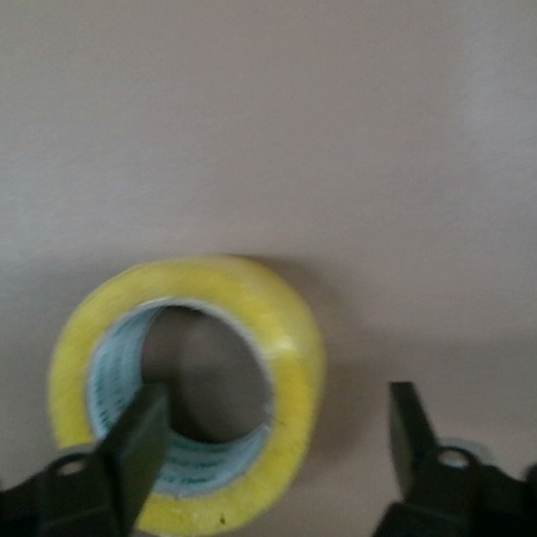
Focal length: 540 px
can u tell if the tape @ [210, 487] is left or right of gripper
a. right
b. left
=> b
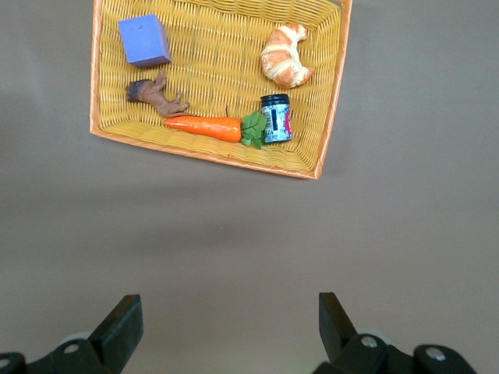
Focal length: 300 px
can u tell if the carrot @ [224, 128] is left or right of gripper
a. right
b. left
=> b
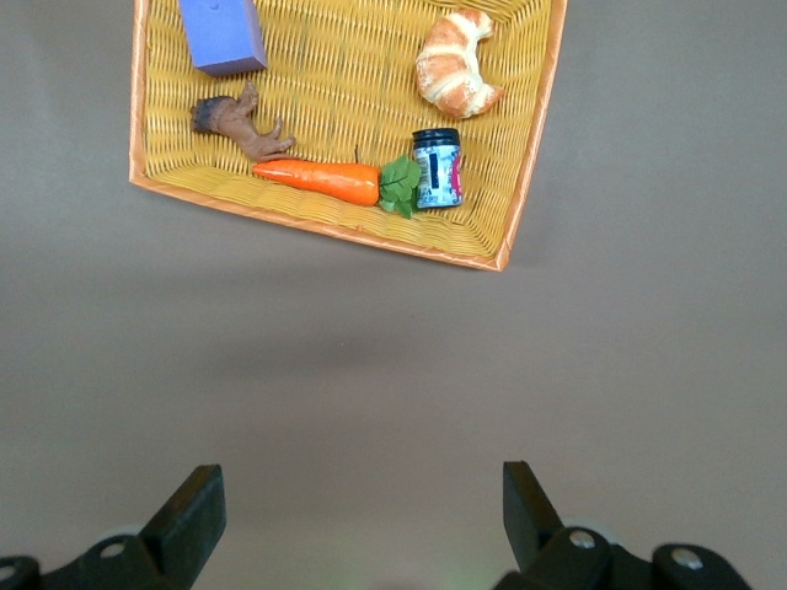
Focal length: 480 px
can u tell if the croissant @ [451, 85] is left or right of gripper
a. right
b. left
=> a
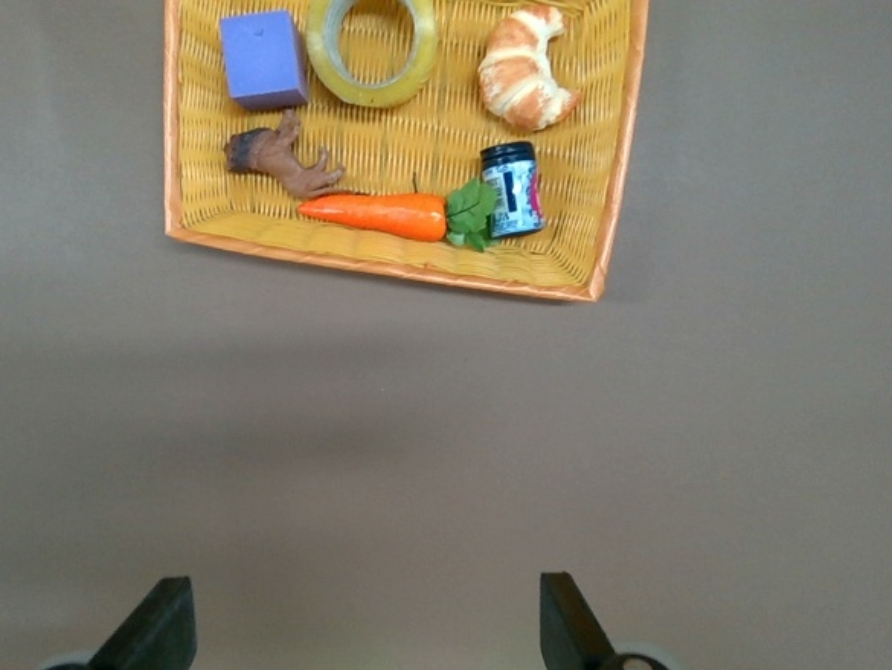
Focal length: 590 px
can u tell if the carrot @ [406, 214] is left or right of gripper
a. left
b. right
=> b
